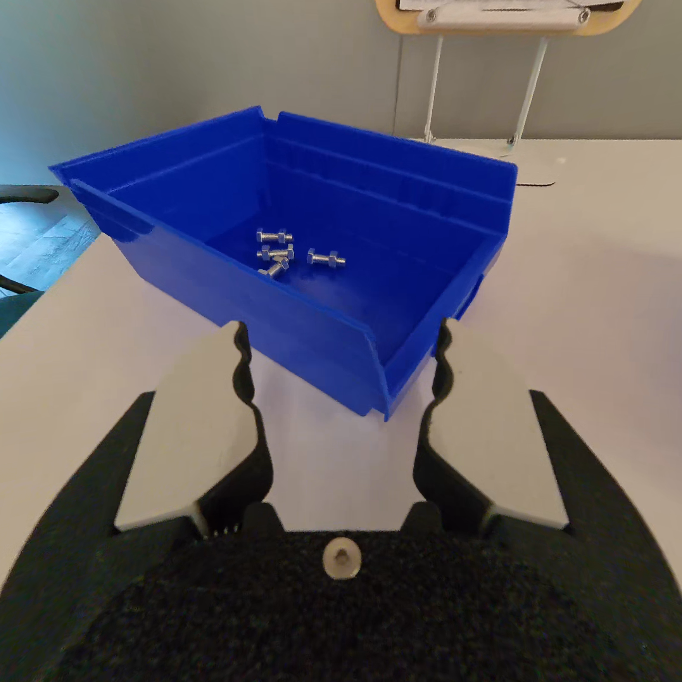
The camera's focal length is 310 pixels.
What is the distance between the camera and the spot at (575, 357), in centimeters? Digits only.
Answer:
24.5
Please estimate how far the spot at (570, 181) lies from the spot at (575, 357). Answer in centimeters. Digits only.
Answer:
35.3
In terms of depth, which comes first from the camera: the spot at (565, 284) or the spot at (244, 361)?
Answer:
spot at (244, 361)
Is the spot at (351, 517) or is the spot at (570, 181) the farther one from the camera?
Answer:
spot at (570, 181)
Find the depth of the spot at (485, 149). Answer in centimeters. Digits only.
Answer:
51.6
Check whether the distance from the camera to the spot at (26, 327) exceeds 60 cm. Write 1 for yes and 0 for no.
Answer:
0
